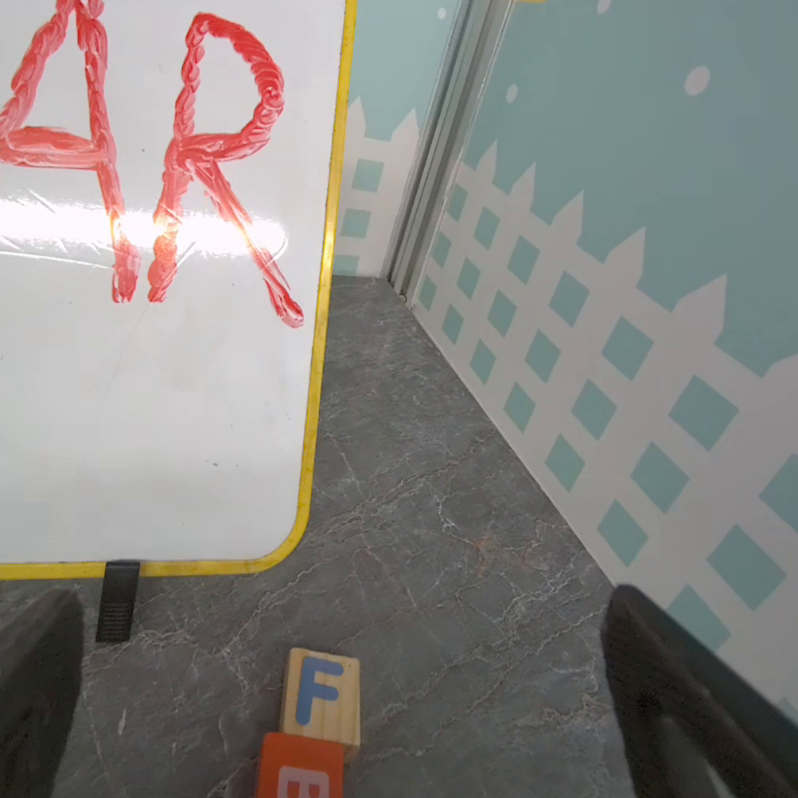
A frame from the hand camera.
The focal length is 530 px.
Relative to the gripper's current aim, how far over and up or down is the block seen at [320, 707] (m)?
To line the gripper up with the block seen at [320, 707], it should move 0.009m left and 0.128m down.
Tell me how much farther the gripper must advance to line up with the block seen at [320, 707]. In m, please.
Ignoring sideways offset, the block seen at [320, 707] is ahead of the fingertips along the gripper's axis by 0.061m.
